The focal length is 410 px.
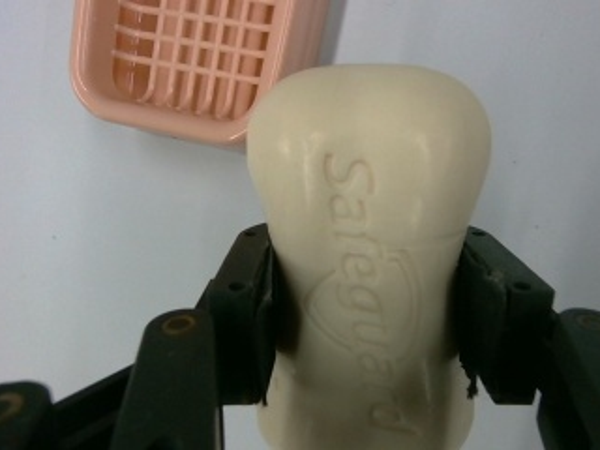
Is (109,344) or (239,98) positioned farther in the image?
(109,344)

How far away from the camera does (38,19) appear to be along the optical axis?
203 millimetres

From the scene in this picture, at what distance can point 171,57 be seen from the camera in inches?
6.65

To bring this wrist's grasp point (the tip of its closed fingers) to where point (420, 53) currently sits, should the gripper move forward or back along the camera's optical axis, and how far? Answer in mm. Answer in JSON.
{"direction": "forward", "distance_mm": 46}

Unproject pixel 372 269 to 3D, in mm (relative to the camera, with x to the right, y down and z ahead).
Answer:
(14, 9, 80)

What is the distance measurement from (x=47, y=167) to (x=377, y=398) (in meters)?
0.201

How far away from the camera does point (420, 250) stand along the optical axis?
79mm

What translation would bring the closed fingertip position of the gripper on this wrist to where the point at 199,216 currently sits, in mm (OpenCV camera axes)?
(-63, -11, 78)

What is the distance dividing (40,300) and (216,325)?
0.189 metres

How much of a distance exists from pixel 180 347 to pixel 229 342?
0.46 inches

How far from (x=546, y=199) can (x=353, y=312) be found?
0.367ft

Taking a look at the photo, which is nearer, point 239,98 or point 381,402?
point 381,402

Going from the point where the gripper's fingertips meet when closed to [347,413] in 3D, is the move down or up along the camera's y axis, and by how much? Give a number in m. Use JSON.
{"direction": "down", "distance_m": 0.032}

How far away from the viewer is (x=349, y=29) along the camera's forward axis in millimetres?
165

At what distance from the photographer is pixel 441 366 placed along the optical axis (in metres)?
0.085

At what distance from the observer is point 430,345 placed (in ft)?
0.271

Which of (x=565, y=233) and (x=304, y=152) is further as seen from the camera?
(x=565, y=233)

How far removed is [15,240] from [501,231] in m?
0.236

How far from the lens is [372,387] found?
0.273 feet

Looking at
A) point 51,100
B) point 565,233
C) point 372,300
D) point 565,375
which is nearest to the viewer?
point 565,375

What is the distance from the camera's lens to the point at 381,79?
3.15 inches

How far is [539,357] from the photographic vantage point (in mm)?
70

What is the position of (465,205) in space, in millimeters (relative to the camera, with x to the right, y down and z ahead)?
(34, -4, 81)

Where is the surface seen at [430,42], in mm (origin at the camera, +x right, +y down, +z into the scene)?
(52, -72, 157)

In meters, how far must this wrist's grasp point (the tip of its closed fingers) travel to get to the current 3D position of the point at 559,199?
0.091

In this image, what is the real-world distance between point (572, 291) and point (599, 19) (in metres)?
0.102

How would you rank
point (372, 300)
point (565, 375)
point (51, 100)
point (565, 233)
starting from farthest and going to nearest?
1. point (51, 100)
2. point (565, 233)
3. point (372, 300)
4. point (565, 375)
